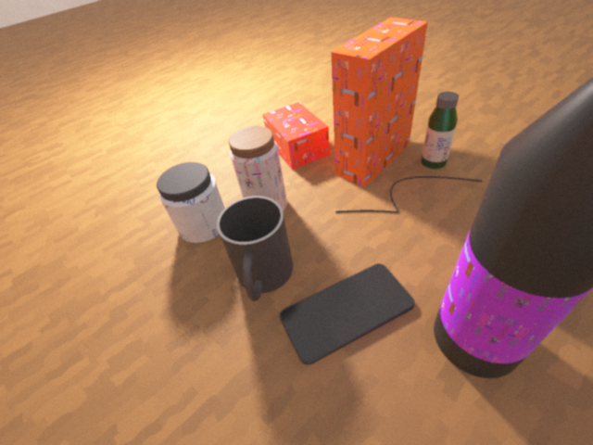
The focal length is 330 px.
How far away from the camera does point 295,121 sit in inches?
24.19

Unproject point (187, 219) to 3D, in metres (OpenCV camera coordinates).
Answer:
(-0.154, -0.005, 0.470)

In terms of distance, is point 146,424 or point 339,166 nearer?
point 146,424

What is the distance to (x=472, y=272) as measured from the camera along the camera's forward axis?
10.45 inches

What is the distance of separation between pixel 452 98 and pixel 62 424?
25.19 inches

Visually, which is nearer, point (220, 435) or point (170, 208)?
point (220, 435)

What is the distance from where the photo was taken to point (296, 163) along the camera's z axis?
610mm

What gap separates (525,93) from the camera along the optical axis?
0.711 m

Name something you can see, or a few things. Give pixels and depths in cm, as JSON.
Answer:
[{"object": "phone", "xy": [345, 312], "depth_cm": 39.7}, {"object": "mug", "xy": [262, 252], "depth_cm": 38.1}, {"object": "bottle", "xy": [440, 131], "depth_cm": 52.1}]

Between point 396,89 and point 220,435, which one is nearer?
point 220,435

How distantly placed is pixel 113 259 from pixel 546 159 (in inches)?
21.25

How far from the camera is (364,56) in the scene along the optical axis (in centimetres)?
41.9

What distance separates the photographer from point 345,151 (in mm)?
540

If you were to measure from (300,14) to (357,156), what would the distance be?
106.1cm

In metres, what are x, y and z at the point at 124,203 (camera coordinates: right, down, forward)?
(-0.312, -0.034, 0.603)

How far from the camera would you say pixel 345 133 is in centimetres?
51.5

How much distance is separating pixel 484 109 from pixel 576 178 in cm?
60.1

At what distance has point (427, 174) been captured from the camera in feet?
1.852
